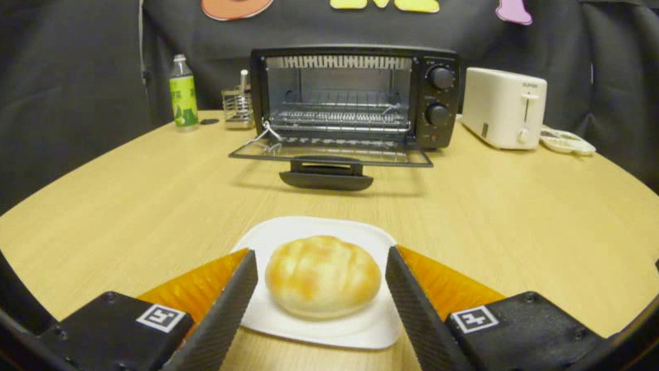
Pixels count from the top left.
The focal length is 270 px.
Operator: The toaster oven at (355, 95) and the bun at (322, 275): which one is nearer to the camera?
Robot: the bun
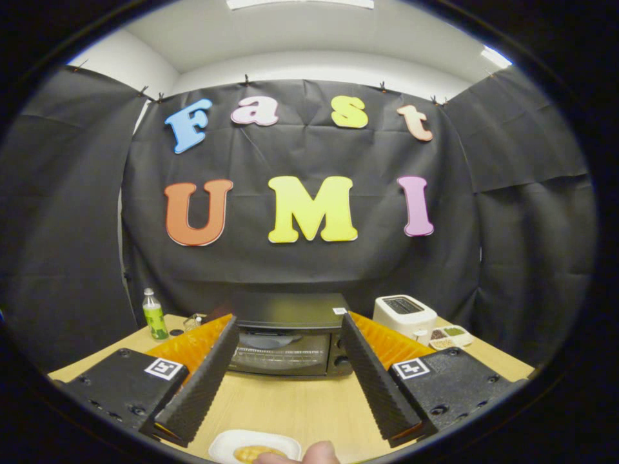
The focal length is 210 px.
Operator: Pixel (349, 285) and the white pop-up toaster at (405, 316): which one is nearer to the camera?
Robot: the white pop-up toaster at (405, 316)
